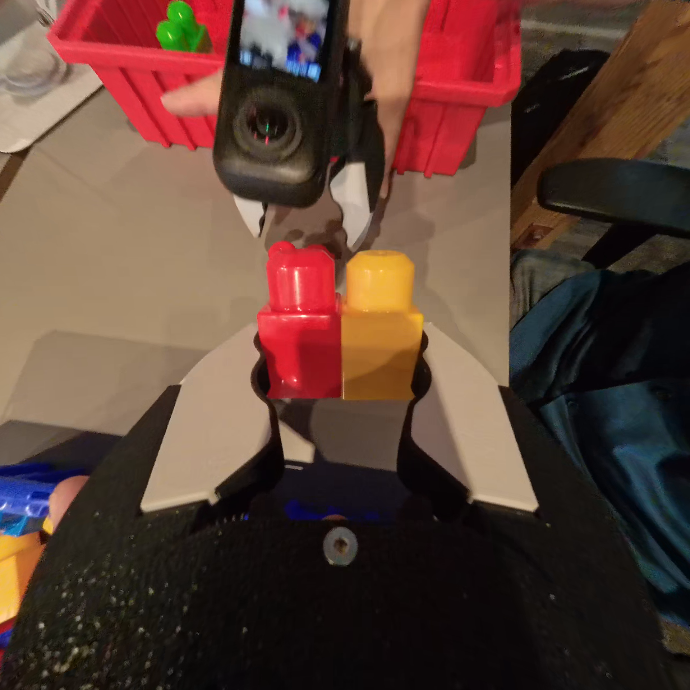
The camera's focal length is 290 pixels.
The spot at pixel column 336, row 271 lies at roughly 31.0cm from the camera.
Along the optical axis, the spot at pixel column 522, row 154 is offset behind the spot at pixel column 175, row 33 by 75.4cm.
Seen from the camera, the spot at pixel column 31, row 196 lies at a depth of 33.6cm.
Of the spot at pixel column 14, row 108 and the spot at pixel column 194, row 25, the one sitting further away is the spot at pixel column 14, row 108.
